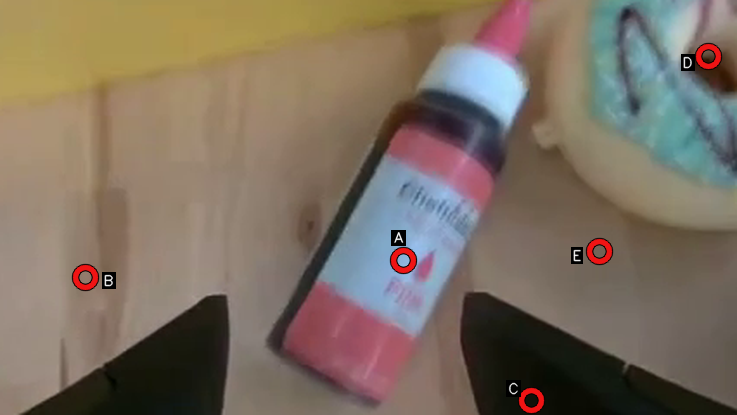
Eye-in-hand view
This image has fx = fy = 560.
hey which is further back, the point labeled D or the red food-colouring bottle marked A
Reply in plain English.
Of the point labeled D and the red food-colouring bottle marked A, the camera is farther from the point labeled D.
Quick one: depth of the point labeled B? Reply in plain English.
The point labeled B sits 6.8 in from the camera.
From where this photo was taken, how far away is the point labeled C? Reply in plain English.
From the viewpoint of this photo, the point labeled C is 3.2 in away.
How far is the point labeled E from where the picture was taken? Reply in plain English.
The point labeled E sits 6.6 in from the camera.
